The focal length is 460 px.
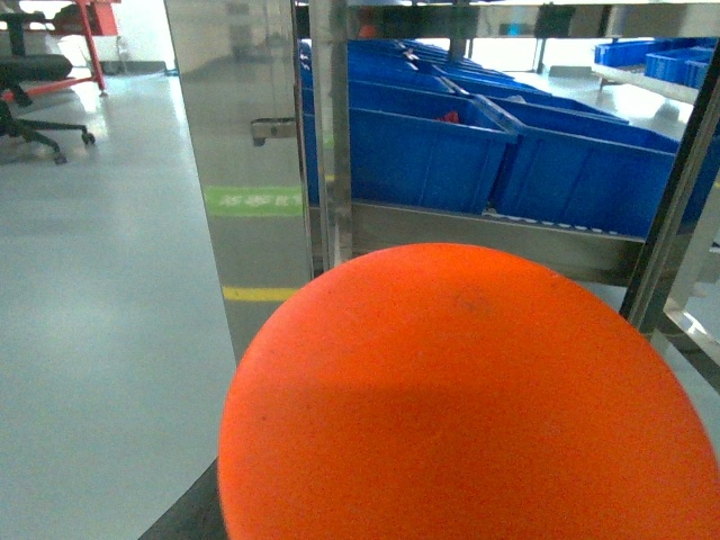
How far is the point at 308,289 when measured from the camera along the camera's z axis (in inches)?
3.45

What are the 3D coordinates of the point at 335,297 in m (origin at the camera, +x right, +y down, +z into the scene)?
(-0.006, 0.003, 0.083)

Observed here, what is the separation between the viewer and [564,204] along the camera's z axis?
35.15 inches

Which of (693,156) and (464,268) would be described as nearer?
(464,268)

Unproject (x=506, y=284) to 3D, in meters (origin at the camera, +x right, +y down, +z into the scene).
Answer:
(0.025, 0.000, 0.084)

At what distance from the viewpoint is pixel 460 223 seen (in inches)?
32.70

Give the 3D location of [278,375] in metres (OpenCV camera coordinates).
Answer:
(-0.014, 0.015, 0.073)

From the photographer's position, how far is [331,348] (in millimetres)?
74

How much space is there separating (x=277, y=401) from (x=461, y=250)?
0.048 metres

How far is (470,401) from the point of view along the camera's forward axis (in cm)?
6.6

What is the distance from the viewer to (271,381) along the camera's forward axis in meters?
0.072

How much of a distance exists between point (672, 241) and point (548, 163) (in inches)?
9.66

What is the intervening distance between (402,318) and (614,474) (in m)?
0.037

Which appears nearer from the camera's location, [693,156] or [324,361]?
[324,361]

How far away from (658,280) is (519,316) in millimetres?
845

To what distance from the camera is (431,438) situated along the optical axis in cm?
6.3

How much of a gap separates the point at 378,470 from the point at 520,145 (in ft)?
2.773

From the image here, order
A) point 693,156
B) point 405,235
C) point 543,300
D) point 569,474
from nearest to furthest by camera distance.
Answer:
point 569,474 → point 543,300 → point 693,156 → point 405,235

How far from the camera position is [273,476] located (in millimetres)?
63

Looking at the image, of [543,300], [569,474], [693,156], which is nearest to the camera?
[569,474]

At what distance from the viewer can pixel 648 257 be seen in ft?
2.640

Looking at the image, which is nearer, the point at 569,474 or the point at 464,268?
the point at 569,474
